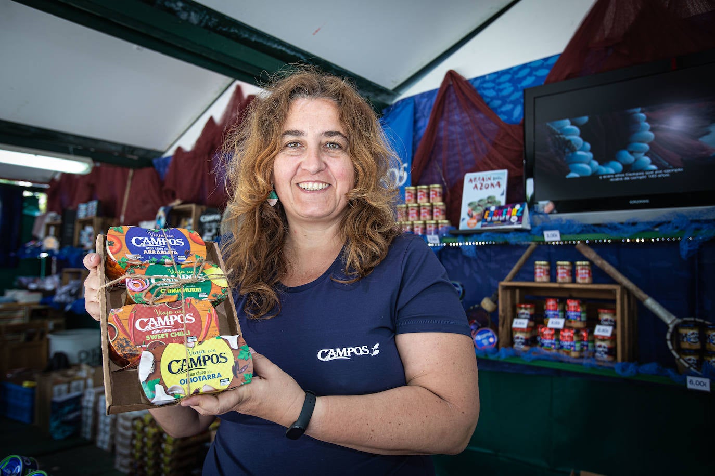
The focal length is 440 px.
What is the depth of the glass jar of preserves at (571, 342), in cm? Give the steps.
Endpoints: (570, 328), (570, 356)
True size ≈ 16.8 cm
Size in pixels = 356 - 328 = 28 px
Distance = focal length * true size / size in pixels = 440 * 16.8 / 28 = 264.0 cm
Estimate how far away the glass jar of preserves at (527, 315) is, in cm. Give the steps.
Endpoints: (528, 303), (528, 327)
True size ≈ 15.7 cm
Size in pixels = 327 - 303 = 24 px
Distance = focal length * true size / size in pixels = 440 * 15.7 / 24 = 287.8 cm
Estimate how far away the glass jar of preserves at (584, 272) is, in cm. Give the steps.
Endpoints: (583, 260), (583, 283)
True size ≈ 13.5 cm
Size in pixels = 283 - 260 = 23 px
Distance = focal length * true size / size in pixels = 440 * 13.5 / 23 = 258.3 cm
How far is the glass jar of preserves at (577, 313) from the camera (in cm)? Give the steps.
Endpoints: (575, 299), (575, 328)
True size ≈ 17.5 cm
Size in pixels = 328 - 299 = 29 px
Distance = focal length * true size / size in pixels = 440 * 17.5 / 29 = 265.5 cm
